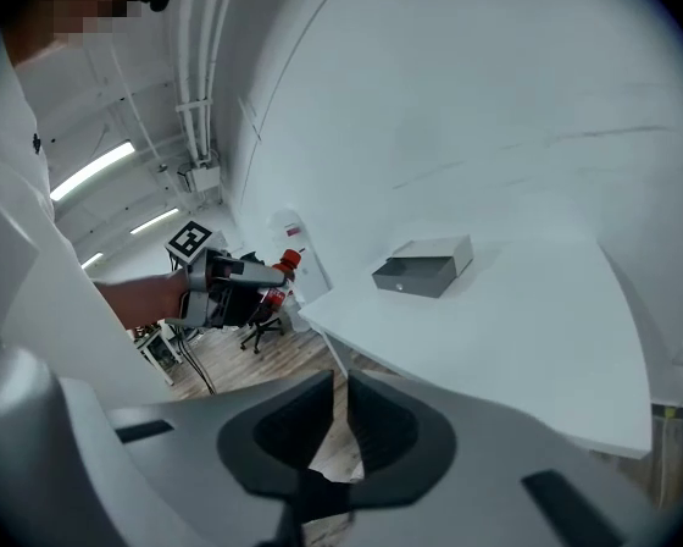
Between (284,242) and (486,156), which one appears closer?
(486,156)

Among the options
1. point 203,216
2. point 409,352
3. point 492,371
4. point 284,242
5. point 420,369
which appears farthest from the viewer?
point 203,216

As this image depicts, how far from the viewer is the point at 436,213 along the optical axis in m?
0.672

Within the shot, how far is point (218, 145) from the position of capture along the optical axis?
2376 mm

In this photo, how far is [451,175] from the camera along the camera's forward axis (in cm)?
55.5

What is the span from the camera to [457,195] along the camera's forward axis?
0.575m

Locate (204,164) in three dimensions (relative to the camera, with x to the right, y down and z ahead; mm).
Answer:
(-2159, -1741, 2279)

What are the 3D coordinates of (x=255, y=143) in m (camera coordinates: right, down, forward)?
(-0.852, -1.301, 1.530)

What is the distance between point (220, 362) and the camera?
197.4 centimetres

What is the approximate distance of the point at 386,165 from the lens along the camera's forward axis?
0.734 meters

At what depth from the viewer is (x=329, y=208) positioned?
117.2cm

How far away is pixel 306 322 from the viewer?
1.899 metres

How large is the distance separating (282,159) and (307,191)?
0.398m

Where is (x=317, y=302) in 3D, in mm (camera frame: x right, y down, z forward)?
(-92, 111, 705)

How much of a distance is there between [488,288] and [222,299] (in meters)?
0.532

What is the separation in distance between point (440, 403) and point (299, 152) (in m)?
1.427

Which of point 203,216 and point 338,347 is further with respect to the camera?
point 203,216

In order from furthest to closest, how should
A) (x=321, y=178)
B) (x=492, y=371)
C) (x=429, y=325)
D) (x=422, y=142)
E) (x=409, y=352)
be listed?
(x=321, y=178) > (x=422, y=142) > (x=429, y=325) > (x=409, y=352) > (x=492, y=371)

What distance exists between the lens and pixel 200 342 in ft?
9.264

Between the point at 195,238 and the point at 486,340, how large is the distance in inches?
18.95

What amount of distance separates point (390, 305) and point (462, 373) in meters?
0.267

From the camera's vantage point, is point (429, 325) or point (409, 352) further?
point (429, 325)

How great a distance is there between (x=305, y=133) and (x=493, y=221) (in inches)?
44.33
